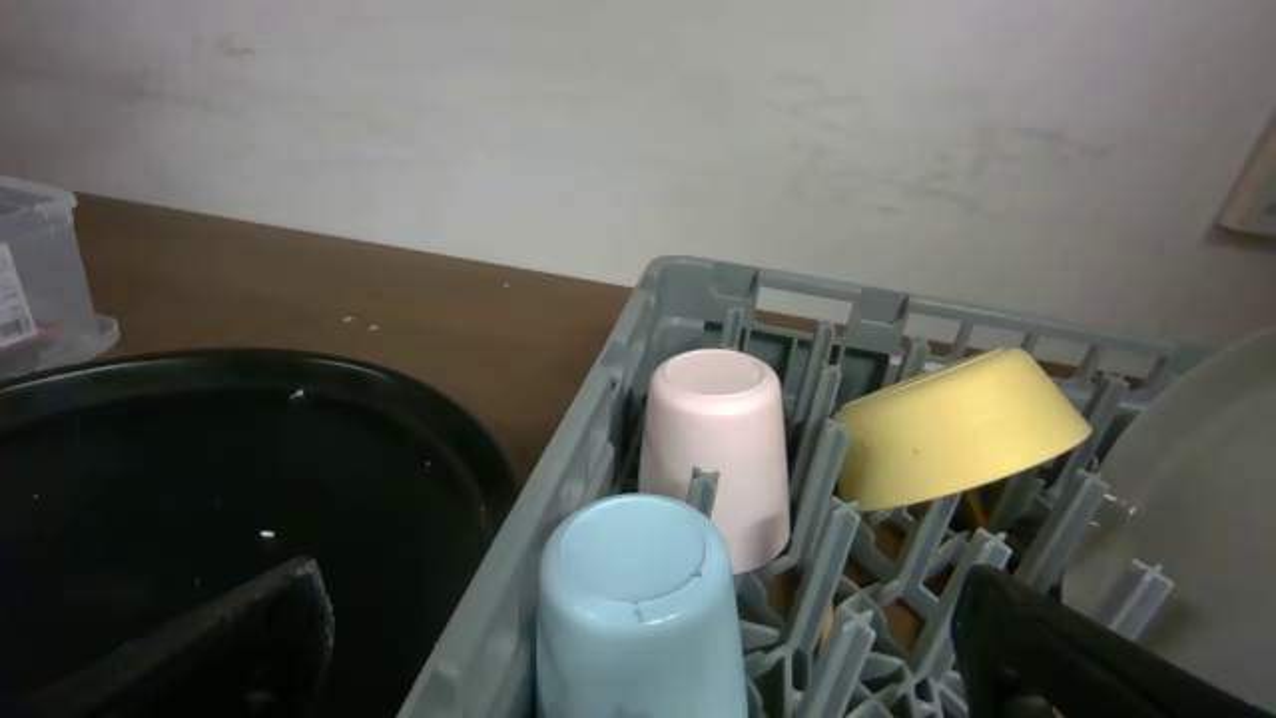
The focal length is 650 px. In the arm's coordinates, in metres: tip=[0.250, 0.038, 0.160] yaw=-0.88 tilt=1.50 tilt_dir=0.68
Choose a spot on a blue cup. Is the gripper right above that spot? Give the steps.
Blue cup: pixel (638, 597)
Spot straight below the gripper: below the image
Error right in the image ≈ 0.008 m
Error up in the image ≈ 0.058 m
Image right, in the arm's axes = (cos(yaw), sin(yaw)) = (cos(-0.88), sin(-0.88)) = (0.637, -0.771)
Image up, in the arm's axes = (-sin(yaw), cos(yaw)) = (0.771, 0.637)
Move = error right × image right + error up × image up = 0.008 × (0.637, -0.771) + 0.058 × (0.771, 0.637) = (0.050, 0.031) m
New position = tip + move = (0.250, 0.038) + (0.050, 0.031) = (0.300, 0.069) m
Distance to move = √(0.050² + 0.031²) = 0.059 m
Lined up (within 0.02 m)? 0.059 ≥ 0.02, so no
